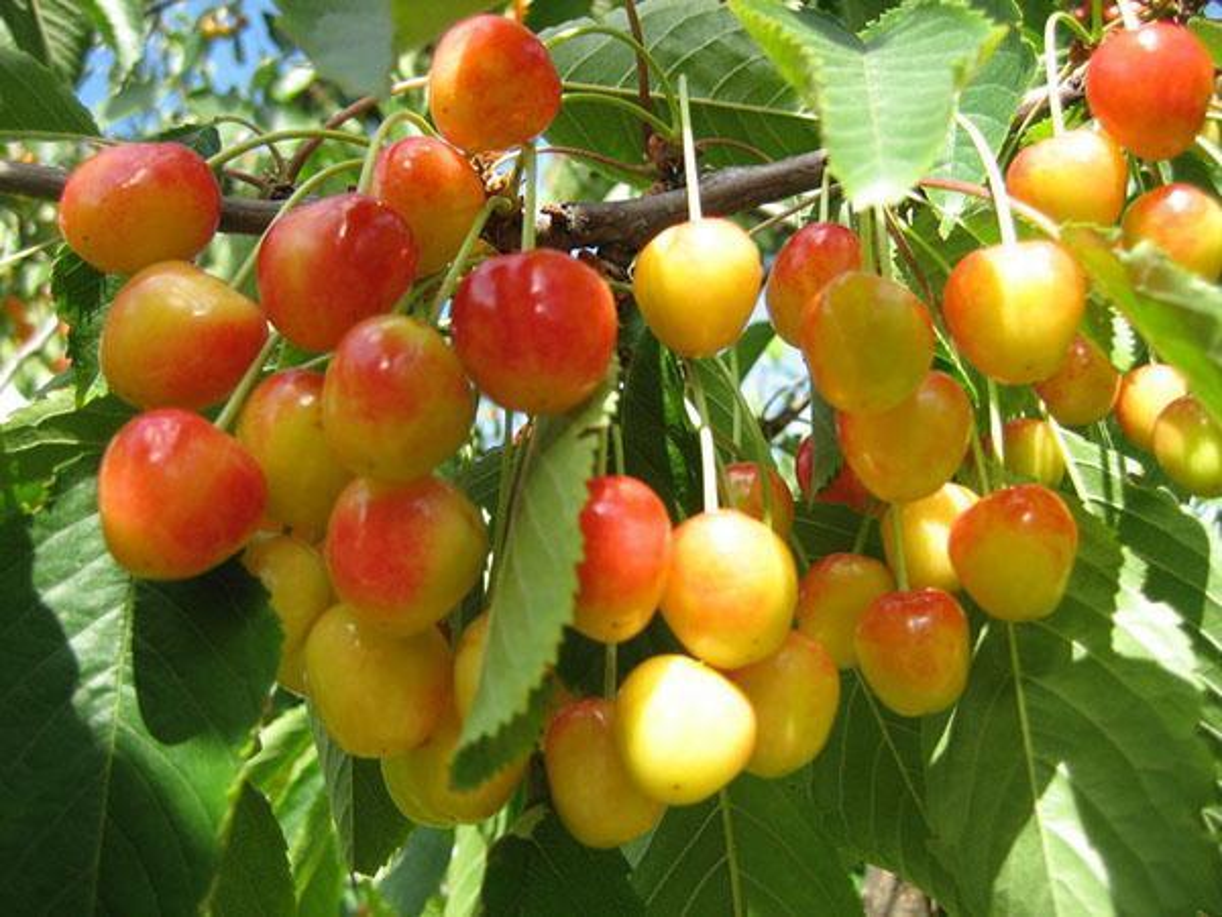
Of the spot at (1159, 390) and the green leaf at (534, 583), which lies nearer to the camera?
green leaf at (534, 583)

From this vantage point, how far off is the spot at (396, 184), in centimetres?
29.0

what depth is the ripe cherry at (292, 451) at
(in centimetres)
27.0

Estimate how far from the lens the spot at (518, 129) is. (in centimetres)
28.9

Camera-to-spot at (838, 125) range, in centimetres?
24.9

